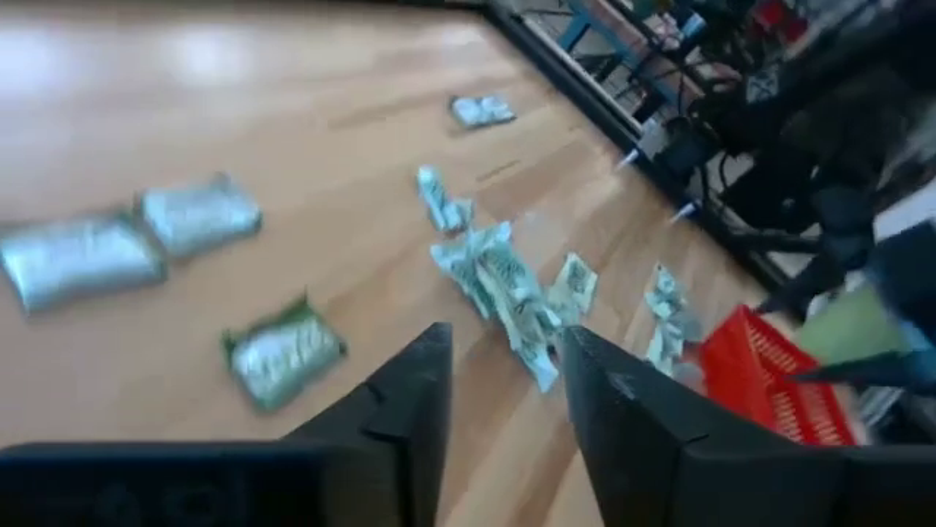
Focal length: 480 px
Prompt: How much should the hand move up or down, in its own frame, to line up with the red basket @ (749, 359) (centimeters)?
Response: Down: 14.5 cm.

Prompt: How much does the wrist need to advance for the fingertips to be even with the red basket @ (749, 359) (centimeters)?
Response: 23.8 cm.

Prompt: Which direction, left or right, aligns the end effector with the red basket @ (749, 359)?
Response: Right.

